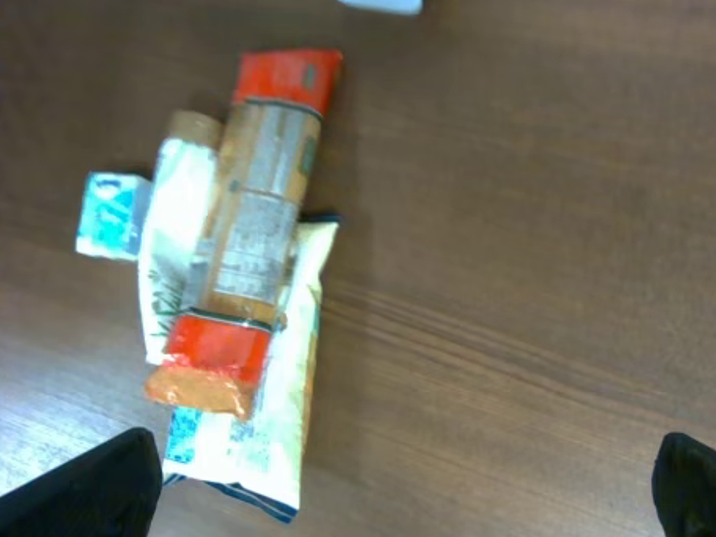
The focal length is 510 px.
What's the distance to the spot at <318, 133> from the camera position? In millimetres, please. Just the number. 457
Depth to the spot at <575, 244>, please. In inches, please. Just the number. 14.7
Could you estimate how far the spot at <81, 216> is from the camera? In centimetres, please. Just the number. 52.4
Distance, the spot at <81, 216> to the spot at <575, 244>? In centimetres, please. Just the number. 46.0
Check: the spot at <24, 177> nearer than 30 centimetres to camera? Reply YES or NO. NO
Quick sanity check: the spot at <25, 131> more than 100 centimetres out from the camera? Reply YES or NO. NO
